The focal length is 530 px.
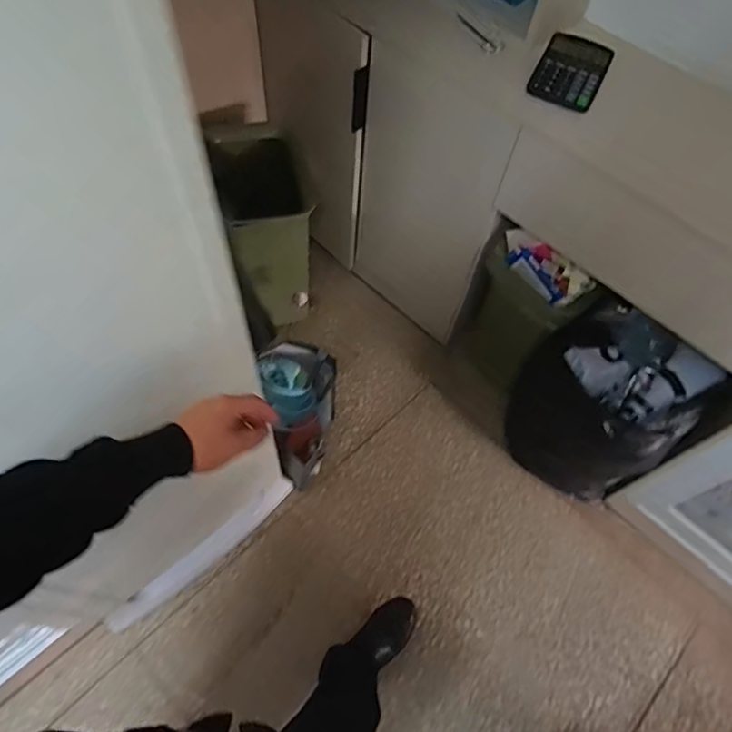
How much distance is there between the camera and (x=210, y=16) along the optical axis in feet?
3.940

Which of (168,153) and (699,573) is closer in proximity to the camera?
(168,153)

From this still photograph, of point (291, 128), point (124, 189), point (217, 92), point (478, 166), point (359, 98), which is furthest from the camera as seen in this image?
point (291, 128)

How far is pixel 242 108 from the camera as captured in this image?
142.9 cm

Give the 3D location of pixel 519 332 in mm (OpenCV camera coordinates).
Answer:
(447, -96, 1552)

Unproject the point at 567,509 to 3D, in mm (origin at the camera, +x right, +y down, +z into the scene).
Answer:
(550, 393, 1460)

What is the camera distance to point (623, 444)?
3.616 feet

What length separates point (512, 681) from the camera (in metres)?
1.251

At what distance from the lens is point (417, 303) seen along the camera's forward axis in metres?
1.655

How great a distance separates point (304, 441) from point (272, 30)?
3.673 feet

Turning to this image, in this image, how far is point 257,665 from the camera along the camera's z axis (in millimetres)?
1232

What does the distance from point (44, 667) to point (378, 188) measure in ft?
4.854

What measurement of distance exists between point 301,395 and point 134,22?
1.025m

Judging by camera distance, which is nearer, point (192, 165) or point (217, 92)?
point (192, 165)

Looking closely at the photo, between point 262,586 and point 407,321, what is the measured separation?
863 mm

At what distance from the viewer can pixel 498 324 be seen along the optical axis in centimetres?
158.9

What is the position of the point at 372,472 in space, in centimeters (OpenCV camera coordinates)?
(1.9, 29.2, 146.2)

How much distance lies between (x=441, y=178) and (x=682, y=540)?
1180 mm

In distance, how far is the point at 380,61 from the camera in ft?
4.572

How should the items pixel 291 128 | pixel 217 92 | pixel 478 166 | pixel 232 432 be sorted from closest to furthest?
pixel 232 432 → pixel 217 92 → pixel 478 166 → pixel 291 128

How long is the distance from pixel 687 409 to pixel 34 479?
42.63 inches

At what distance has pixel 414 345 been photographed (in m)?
1.671
